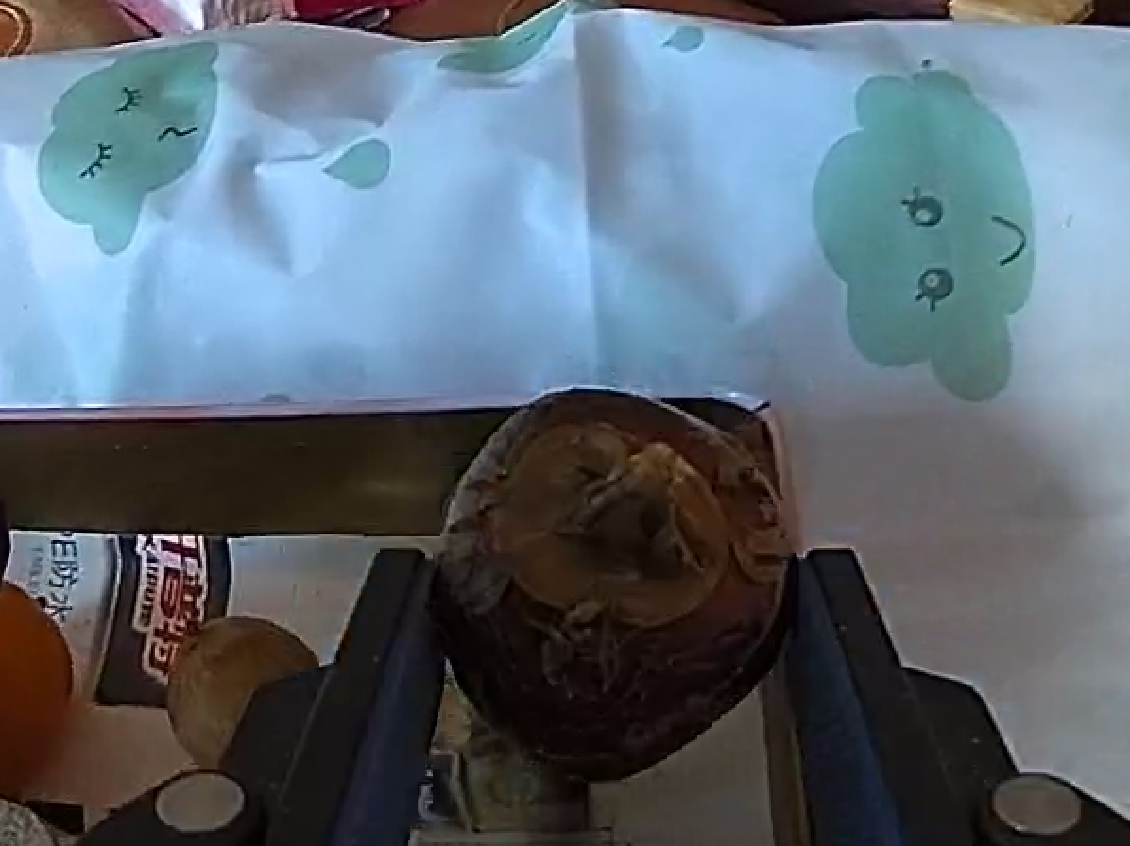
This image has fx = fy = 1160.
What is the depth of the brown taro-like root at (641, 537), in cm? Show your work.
Physical size: about 3.8 cm
Endpoints: (495, 724), (722, 434)
Size in pixels = sqrt((722 - 495)^2 + (724 - 434)^2) = 368 px
Distance from the camera = focal length * physical size / size in pixels = 1160 * 3.8 / 368 = 12.0 cm
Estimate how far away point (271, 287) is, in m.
0.23
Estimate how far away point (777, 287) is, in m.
0.22
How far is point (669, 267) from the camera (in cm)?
22.7
